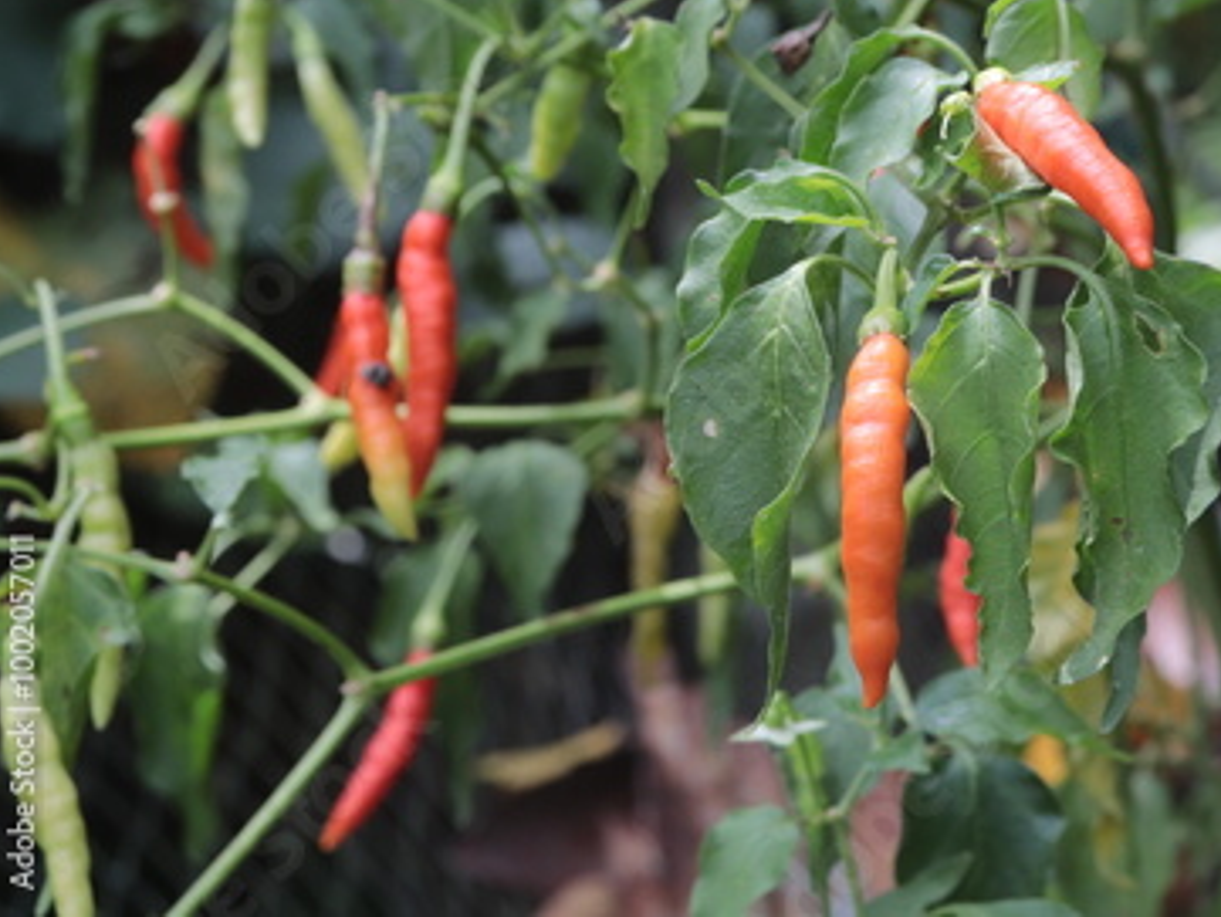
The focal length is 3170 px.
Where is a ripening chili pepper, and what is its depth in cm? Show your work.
Pixel: (874, 505)
Edges: (870, 705), (877, 333)
Apparent size = sqrt((877 - 870)**2 + (705 - 333)**2) = 372 px
Real size ~ 4.8 cm
Depth = focal length * real size / apparent size = 3170 * 4.8 / 372 = 40.9 cm
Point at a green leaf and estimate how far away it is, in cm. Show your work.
Pixel: (752, 434)
Edges: (766, 282), (772, 685)
Apparent size = sqrt((772 - 766)**2 + (685 - 282)**2) = 403 px
Real size ~ 5.2 cm
Depth = focal length * real size / apparent size = 3170 * 5.2 / 403 = 40.9 cm
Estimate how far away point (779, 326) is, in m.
0.411
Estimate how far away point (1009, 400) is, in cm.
40.5
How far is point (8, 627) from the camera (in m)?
0.492
